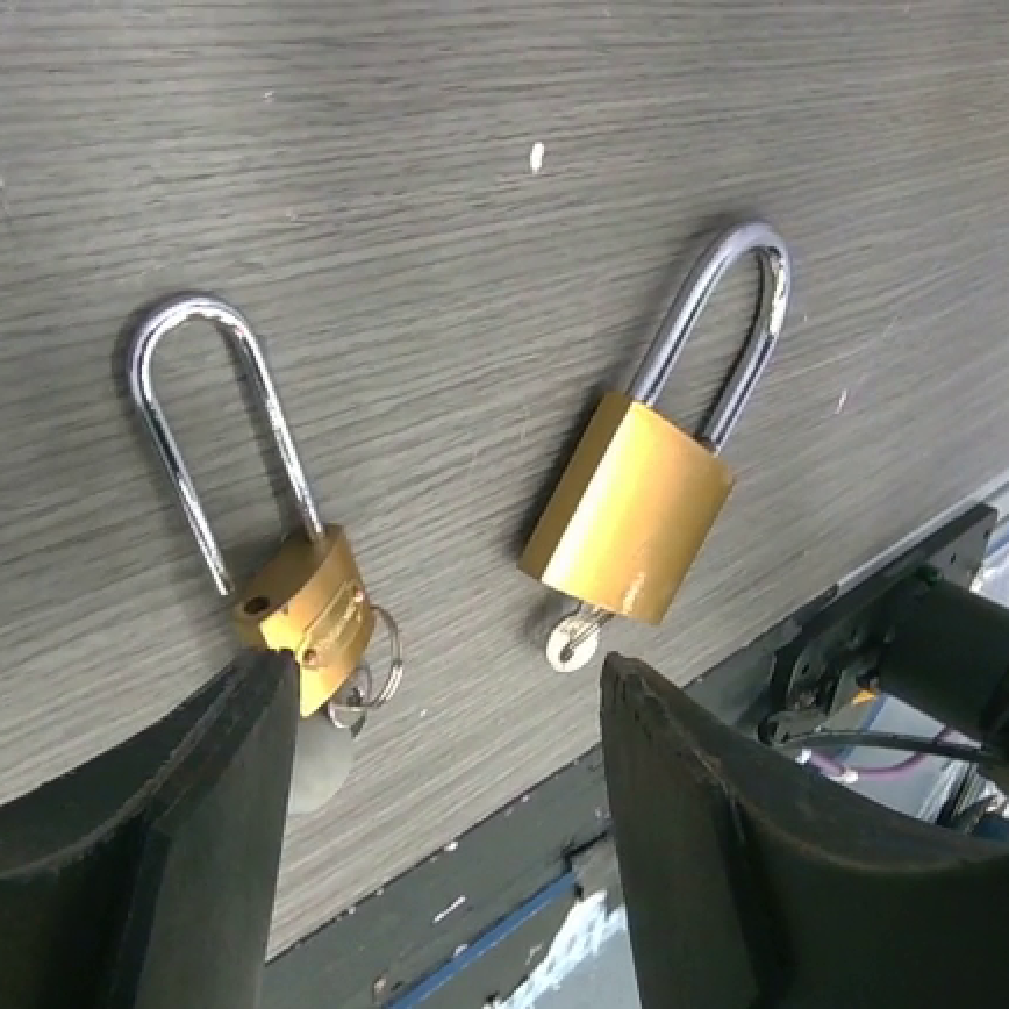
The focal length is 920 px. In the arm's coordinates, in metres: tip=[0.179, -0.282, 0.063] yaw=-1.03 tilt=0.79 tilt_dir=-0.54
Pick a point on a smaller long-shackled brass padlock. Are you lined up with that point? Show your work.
Smaller long-shackled brass padlock: pixel (308, 610)
Spot straight below the gripper: (318, 582)
Offset right in the image ≈ -0.005 m
Offset up in the image ≈ -0.004 m
Image right, in the arm's axes = (cos(yaw), sin(yaw)) = (cos(-1.03), sin(-1.03)) = (0.515, -0.857)
Image up, in the arm's axes = (-sin(yaw), cos(yaw)) = (0.857, 0.515)
Move = offset right × image right + offset up × image up = -0.005 × (0.515, -0.857) + (-0.004) × (0.857, 0.515) = (-0.006, 0.002) m
Goal = tip + move = (0.179, -0.282) + (-0.006, 0.002) = (0.173, -0.280) m
Length of the move = √((-0.006)² + 0.002²) = 0.006 m
Lined up (within 0.02 m)? 0.006 < 0.02, so yes
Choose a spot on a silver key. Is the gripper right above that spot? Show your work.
Silver key: pixel (573, 635)
Spot straight below the gripper: (318, 582)
Offset right in the image ≈ 0.082 m
Offset up in the image ≈ -0.055 m
Image right, in the arm's axes = (cos(yaw), sin(yaw)) = (cos(-1.03), sin(-1.03)) = (0.515, -0.857)
Image up, in the arm's axes = (-sin(yaw), cos(yaw)) = (0.857, 0.515)
Move = offset right × image right + offset up × image up = 0.082 × (0.515, -0.857) + (-0.055) × (0.857, 0.515) = (-0.005, -0.099) m
Goal = tip + move = (0.179, -0.282) + (-0.005, -0.099) = (0.174, -0.381) m
Length of the move = √((-0.005)² + (-0.099)²) = 0.099 m
Lined up (within 0.02 m)? 0.099 ≥ 0.02, so no
